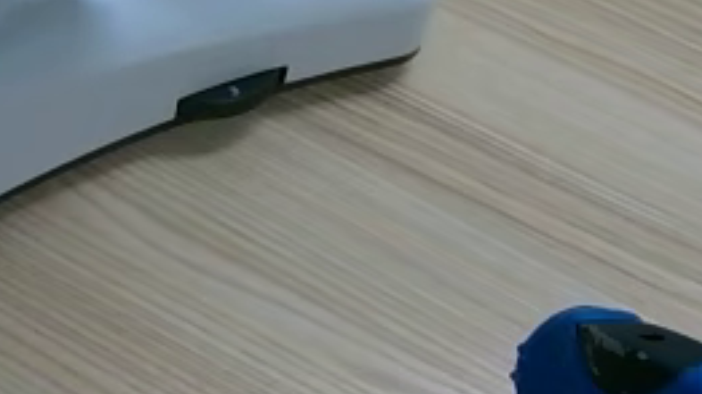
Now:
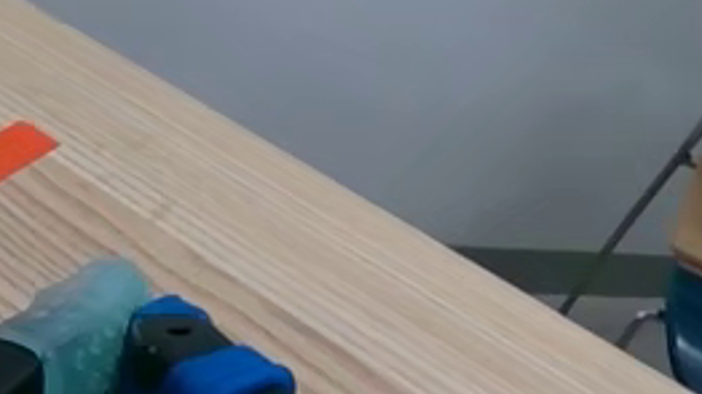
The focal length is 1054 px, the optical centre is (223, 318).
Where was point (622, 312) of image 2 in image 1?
out of view
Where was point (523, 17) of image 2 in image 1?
out of view
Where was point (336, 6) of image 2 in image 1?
out of view
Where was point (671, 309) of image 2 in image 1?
out of view
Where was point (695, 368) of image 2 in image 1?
out of view
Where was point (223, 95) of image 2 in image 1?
out of view
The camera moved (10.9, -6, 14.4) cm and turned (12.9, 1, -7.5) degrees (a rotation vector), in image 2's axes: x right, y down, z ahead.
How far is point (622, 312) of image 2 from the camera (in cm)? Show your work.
Match in image 1: out of view, so can't triangulate
Depth by eye ≈ 133.1 cm
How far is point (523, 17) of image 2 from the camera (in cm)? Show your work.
Match in image 1: out of view, so can't triangulate
Depth by eye ≈ 112.9 cm
